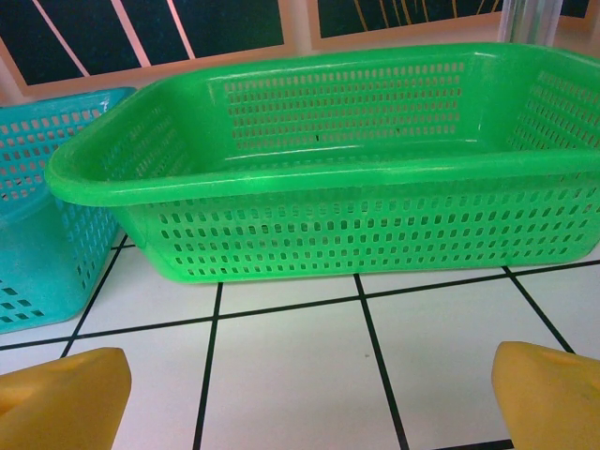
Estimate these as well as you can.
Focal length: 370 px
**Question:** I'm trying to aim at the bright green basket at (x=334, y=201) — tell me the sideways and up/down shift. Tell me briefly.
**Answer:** 1.5 cm right and 0.0 cm up should do it.

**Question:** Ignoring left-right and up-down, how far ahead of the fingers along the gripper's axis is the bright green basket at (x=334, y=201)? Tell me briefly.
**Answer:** Approx. 10.8 cm.

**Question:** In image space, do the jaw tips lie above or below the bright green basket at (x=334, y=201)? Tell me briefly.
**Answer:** The jaw tips appear below the bright green basket at (x=334, y=201) in the picture.

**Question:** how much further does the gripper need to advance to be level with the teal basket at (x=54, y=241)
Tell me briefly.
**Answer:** About 12.9 cm along the axis.

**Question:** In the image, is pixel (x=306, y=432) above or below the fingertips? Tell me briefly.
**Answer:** In the image, pixel (x=306, y=432) is below the fingertips.

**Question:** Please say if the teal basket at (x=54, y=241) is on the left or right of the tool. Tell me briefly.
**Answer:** Confirmed: left.

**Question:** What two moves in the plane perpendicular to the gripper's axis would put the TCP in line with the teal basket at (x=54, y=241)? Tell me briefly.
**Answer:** You'd move 15.2 cm left and 3.4 cm down.

